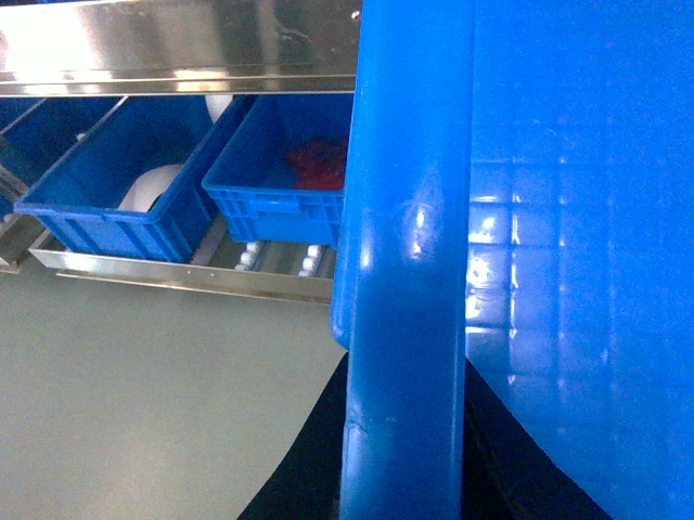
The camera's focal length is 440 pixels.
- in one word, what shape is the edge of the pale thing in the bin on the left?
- curved
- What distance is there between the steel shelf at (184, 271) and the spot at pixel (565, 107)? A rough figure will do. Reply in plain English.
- Somewhere around 92 centimeters.
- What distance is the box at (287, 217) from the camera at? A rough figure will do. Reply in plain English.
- Roughly 91 centimeters from the viewpoint.
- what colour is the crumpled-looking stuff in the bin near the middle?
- dark red
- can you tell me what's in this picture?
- it's a close-up of a big blue plastic bin's rim, with more blue bins on a metal rack behind it and a smooth floor below.
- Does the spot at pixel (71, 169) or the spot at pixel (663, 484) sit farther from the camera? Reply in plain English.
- The farther one is the spot at pixel (71, 169).
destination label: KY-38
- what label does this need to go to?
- it needs to go to KY-38.
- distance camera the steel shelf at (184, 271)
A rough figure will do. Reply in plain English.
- 100 centimeters.
